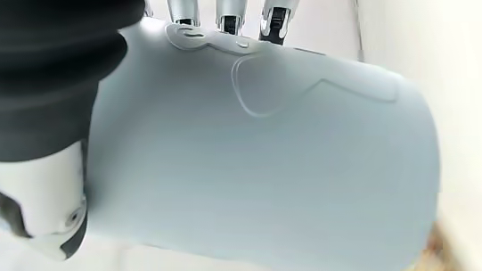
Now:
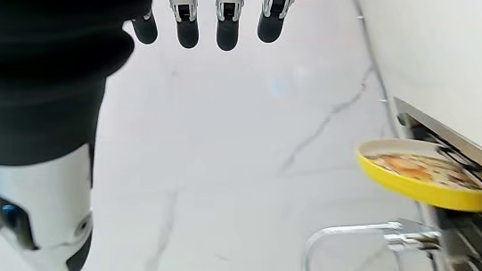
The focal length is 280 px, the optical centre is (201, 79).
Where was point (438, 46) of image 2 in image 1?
[449, 122]
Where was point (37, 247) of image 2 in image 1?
on the gripper
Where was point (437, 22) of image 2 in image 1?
[454, 102]
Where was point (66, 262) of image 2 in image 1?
on the gripper
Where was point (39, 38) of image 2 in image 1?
on the gripper
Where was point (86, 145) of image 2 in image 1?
on the gripper
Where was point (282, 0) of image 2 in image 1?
on the gripper
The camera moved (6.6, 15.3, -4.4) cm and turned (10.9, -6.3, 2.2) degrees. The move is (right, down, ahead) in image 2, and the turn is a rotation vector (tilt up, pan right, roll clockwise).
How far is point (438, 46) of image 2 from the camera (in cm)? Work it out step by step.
Match in image 1: (449, 122)
Lens distortion: small
With the camera's turn undone = (449, 122) rotated by (-10.9, 6.3, -2.2) degrees = (528, 176)
Shift in y = 176 − 46 = 130 px
Pixels from centre = 176 − 79 = 97 px
Depth = (focal length × move down − pixels from centre × move ahead) ÷ shift = (280 × 15.3 − 97 × (-4.4)) ÷ 130 = (4284 − (-426.8)) ÷ 130 = 4710.8 ÷ 130 = 36.2 cm
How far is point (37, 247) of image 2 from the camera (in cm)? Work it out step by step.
Match in image 1: it moves with the camera, so can't triangulate
Depth ≈ 7.6 cm
